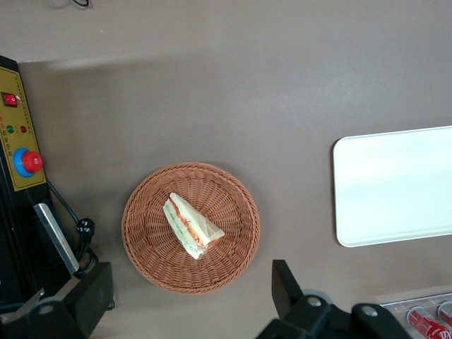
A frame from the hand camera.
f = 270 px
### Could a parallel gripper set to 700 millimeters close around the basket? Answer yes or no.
yes

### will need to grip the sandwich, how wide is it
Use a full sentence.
The physical width of the sandwich comes out to 68 millimeters.

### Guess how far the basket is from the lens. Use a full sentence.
Looking through the camera, the basket is about 616 millimeters away.

